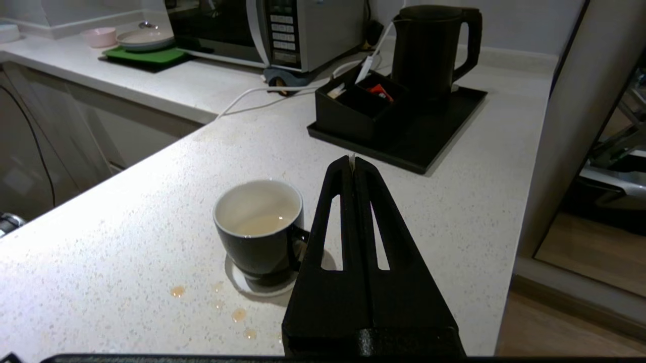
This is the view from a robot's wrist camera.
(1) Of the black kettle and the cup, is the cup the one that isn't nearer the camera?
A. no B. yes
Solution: A
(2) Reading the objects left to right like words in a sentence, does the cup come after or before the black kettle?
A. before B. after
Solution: A
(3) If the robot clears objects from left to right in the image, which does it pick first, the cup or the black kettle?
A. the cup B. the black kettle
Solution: A
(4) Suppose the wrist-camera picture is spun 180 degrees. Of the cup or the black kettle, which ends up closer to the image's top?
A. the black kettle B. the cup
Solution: B
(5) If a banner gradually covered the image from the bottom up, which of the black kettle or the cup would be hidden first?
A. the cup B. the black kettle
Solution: A
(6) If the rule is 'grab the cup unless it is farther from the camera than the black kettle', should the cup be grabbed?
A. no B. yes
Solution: B
